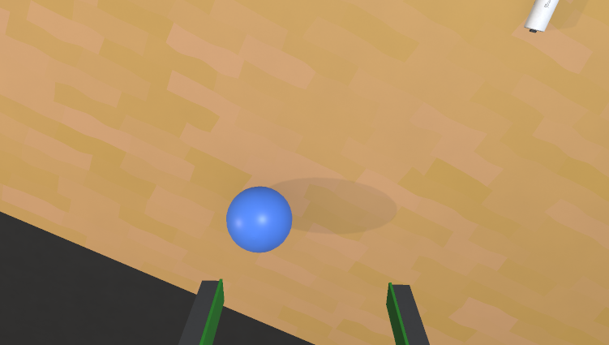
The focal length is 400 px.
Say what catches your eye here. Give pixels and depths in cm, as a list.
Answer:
- battery [546, 1]: 20.5 cm
- ball [259, 219]: 23.7 cm

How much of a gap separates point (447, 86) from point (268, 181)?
12.8cm

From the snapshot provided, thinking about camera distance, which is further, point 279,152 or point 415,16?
point 279,152

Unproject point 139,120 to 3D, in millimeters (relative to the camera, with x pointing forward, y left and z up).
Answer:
(256, 108, 34)

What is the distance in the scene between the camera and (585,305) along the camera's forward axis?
30.2 centimetres

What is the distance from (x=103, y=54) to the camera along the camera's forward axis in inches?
9.38

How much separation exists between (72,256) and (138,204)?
1.064m

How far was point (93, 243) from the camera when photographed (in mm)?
301

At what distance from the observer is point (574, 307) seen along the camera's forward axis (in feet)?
0.994

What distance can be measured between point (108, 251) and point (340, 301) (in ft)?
0.604

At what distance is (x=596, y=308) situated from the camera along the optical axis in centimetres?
30.3

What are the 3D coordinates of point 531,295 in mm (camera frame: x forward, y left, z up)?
(300, -169, -91)

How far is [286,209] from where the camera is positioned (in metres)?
0.249

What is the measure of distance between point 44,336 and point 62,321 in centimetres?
10.7

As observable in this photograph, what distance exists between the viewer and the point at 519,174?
25.9cm

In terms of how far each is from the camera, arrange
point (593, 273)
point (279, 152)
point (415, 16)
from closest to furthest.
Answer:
point (415, 16), point (279, 152), point (593, 273)

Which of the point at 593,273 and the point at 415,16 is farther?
the point at 593,273

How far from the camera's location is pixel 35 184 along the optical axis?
0.281 m
